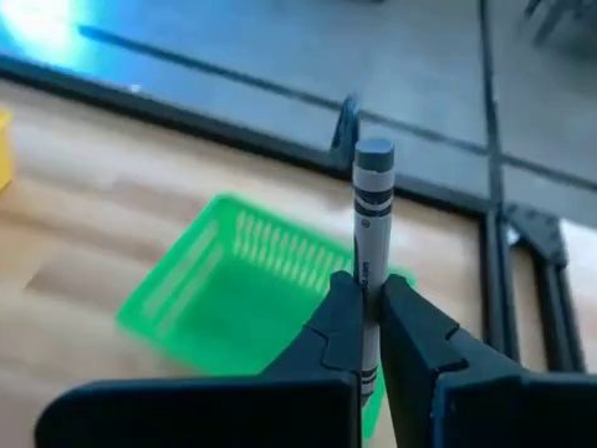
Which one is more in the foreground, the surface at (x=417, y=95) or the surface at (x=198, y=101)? surface at (x=198, y=101)
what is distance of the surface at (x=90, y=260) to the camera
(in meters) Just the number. 0.31
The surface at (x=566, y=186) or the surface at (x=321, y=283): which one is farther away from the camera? surface at (x=566, y=186)
